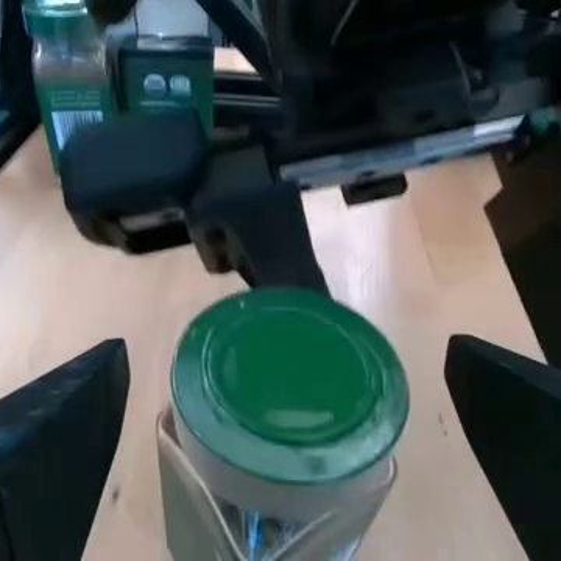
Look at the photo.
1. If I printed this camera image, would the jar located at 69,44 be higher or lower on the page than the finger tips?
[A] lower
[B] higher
[B] higher
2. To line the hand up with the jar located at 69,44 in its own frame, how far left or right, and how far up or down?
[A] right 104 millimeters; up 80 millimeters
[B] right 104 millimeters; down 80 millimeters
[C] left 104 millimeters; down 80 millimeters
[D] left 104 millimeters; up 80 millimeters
[D] left 104 millimeters; up 80 millimeters
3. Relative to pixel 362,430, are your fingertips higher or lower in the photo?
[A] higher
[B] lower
[A] higher
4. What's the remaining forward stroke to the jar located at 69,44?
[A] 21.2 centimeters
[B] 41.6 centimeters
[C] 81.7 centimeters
[A] 21.2 centimeters
